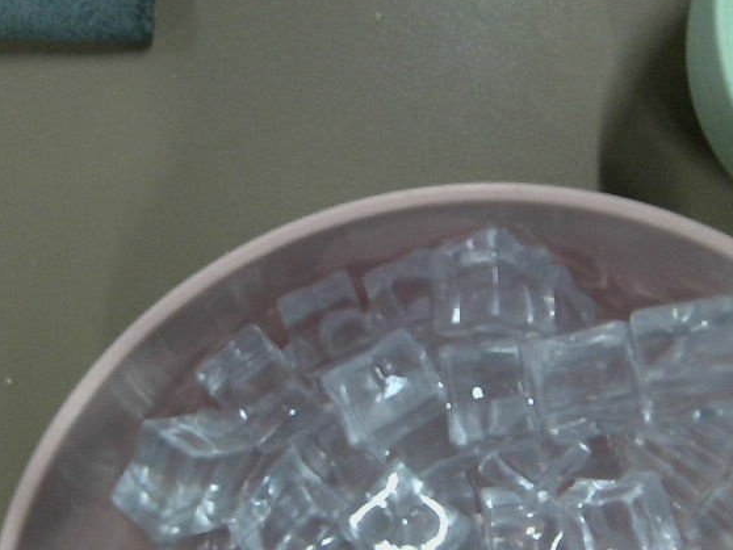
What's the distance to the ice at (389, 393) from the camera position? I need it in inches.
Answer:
5.9 in from the camera.
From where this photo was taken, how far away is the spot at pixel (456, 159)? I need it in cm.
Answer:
Somewhere near 21.2 cm.
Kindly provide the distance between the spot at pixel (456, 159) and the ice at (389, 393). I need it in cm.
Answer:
It's about 9.7 cm.
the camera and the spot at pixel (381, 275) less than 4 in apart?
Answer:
no
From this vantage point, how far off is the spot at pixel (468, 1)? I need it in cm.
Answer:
The depth is 21.1 cm.
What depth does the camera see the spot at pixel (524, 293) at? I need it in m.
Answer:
0.141 m or so.
